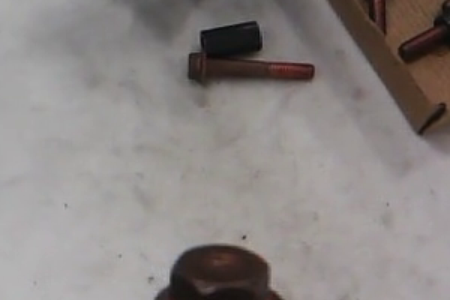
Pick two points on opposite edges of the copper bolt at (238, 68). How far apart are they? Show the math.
True size ≈ 7.3 cm
Endpoints: (188, 68), (314, 68)
Size in pixels = 314 - 188 = 126 px
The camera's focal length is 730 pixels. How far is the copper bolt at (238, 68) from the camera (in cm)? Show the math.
Depth = focal length · true size / size in pixels = 730 · 7.3 / 126 = 42.3 cm
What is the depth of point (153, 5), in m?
0.445
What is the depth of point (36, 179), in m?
0.405
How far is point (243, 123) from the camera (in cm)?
42.1
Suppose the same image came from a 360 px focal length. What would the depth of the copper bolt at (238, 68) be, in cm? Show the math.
Depth = focal length · true size / size in pixels = 360 · 7.3 / 126 = 20.9 cm
